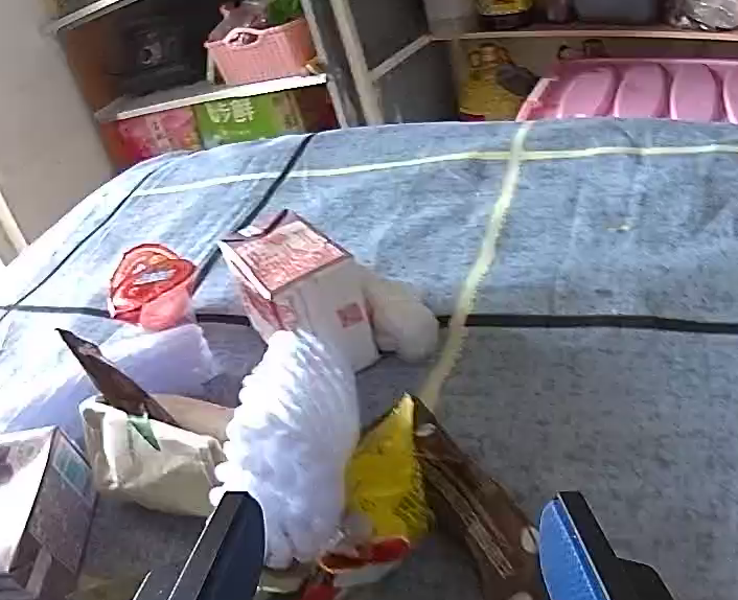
Query: Locate any wrappers with one point.
Result: x=401, y=493
Query: At which pixel can you see the table, and how far away, in mm?
Result: x=664, y=295, 248 mm
Query: depth from camera for the point at x=691, y=241
[mm]
Result: 277 mm
